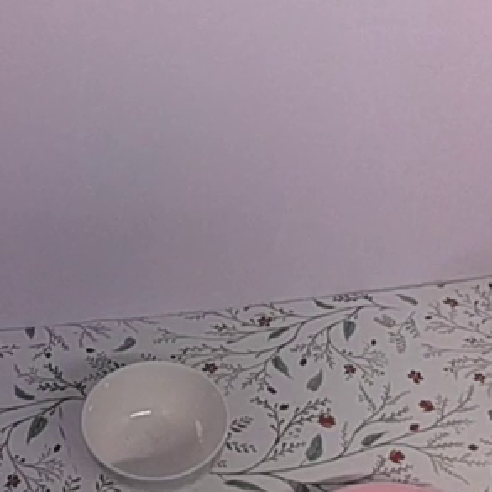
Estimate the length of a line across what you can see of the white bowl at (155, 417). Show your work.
Physical size: about 11.4 cm
Opposite edges: (83, 423), (227, 423)
Apparent size = 227 - 83 = 144 px
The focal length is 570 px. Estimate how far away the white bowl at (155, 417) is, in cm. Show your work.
Depth = focal length * physical size / apparent size = 570 * 11.4 / 144 = 45.1 cm
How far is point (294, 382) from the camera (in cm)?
55.1
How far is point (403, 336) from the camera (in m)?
0.61
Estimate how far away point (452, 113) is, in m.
0.55
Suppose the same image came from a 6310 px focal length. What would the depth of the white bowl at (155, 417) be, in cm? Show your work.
Depth = focal length * physical size / apparent size = 6310 * 11.4 / 144 = 499.5 cm
